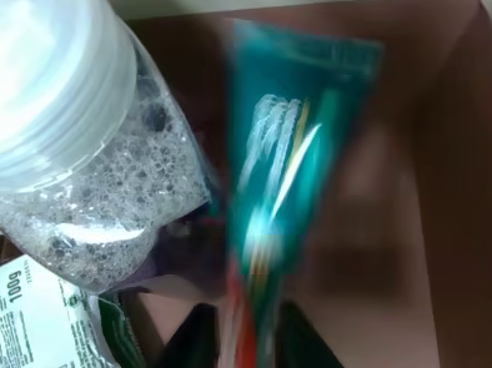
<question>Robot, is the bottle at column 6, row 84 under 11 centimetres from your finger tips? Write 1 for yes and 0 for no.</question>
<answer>1</answer>
